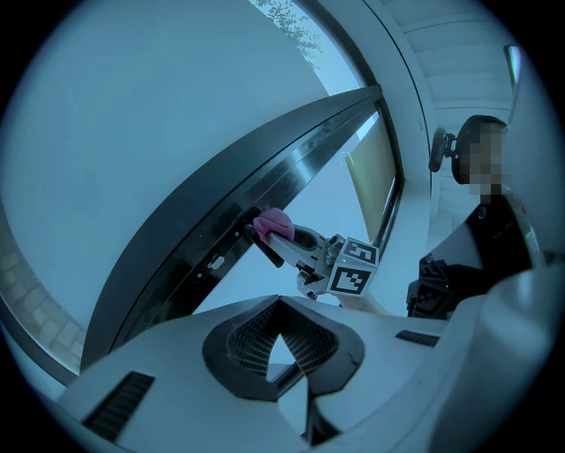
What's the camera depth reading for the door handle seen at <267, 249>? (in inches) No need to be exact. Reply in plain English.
Looks like 10 inches.
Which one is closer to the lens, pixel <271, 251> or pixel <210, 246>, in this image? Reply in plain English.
That would be pixel <210, 246>.
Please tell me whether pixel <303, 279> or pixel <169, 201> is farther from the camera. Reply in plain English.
I'd go with pixel <303, 279>.
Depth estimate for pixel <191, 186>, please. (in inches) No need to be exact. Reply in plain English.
Close to 8 inches.
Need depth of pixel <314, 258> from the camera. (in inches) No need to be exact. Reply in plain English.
I'd estimate 9 inches.
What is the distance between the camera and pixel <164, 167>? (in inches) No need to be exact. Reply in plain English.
Looks like 8 inches.
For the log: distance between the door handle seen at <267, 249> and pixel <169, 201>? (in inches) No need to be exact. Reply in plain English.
roughly 8 inches
